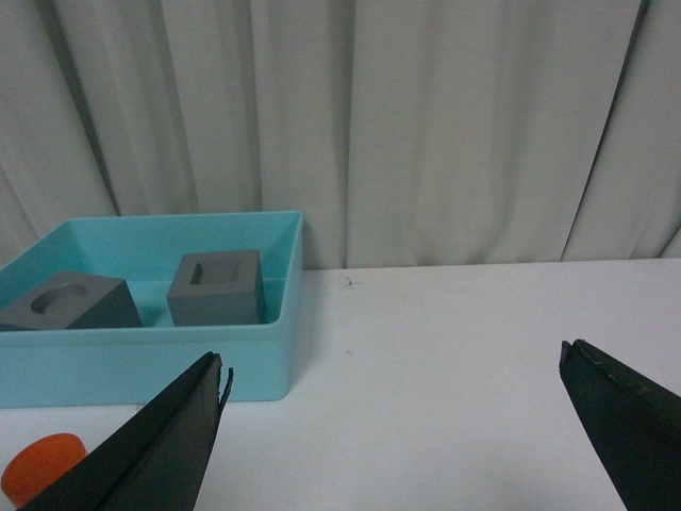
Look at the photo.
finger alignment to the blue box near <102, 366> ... Left by 0.23 m, then down by 0.20 m
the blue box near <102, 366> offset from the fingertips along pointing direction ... 0.20 m
